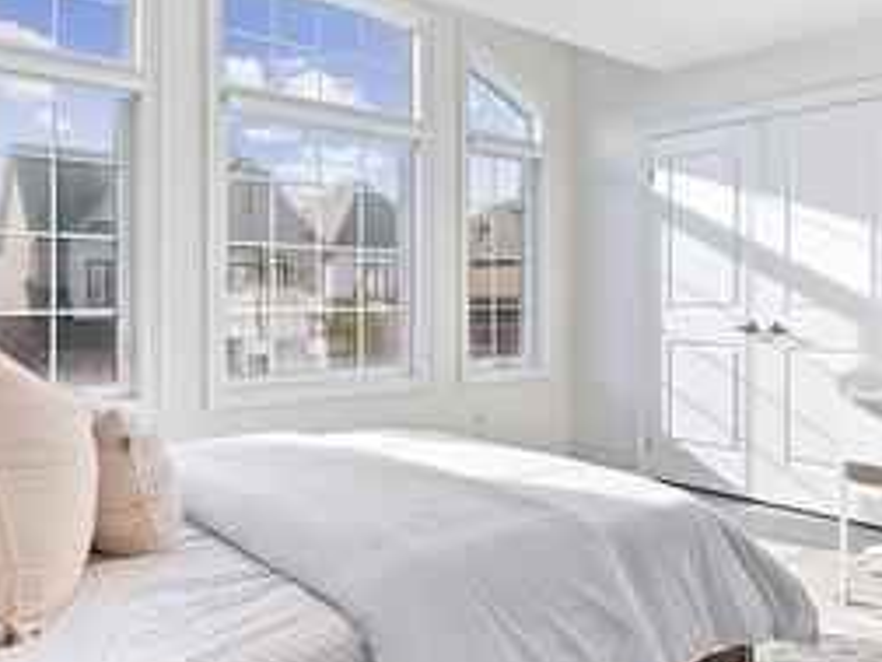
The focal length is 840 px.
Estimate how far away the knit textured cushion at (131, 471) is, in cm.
159.7
